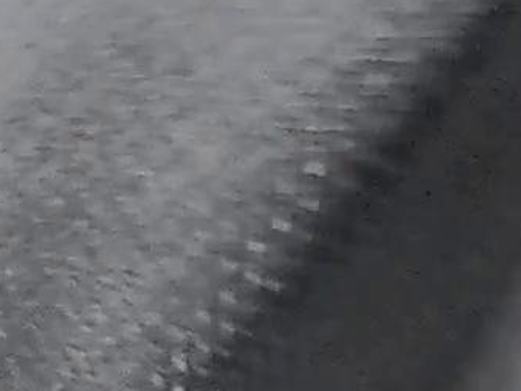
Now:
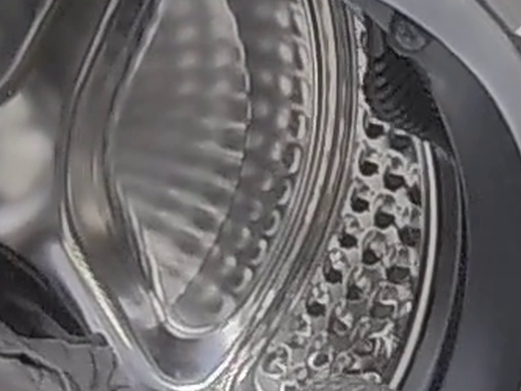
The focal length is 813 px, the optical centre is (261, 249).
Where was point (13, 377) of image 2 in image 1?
out of view
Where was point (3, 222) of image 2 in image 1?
out of view
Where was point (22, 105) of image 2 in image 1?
out of view
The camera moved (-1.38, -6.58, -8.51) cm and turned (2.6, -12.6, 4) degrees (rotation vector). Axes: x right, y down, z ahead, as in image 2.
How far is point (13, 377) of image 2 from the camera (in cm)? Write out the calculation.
Same point in image 1: out of view, so can't triangulate
Depth by eye ≈ 38.9 cm
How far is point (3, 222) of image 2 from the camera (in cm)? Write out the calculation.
Same point in image 1: out of view, so can't triangulate
Depth by eye ≈ 46.8 cm
